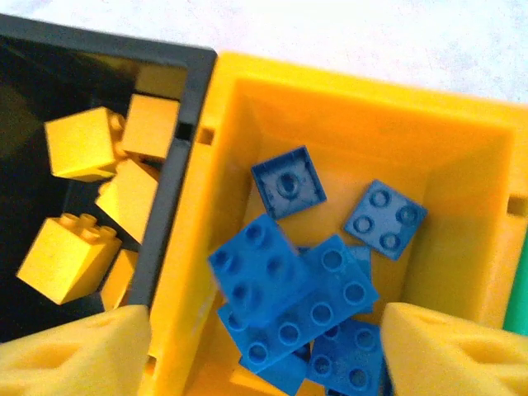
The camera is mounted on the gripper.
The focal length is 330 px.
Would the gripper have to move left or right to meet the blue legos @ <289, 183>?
right
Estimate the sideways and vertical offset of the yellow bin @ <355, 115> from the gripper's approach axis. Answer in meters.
0.037 m right; 0.045 m up
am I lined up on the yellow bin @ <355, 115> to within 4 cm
no
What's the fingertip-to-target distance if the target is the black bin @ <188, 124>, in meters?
around 0.079 m
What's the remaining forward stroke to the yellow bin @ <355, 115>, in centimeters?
around 6.6 cm
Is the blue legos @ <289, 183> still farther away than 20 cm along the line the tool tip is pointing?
no
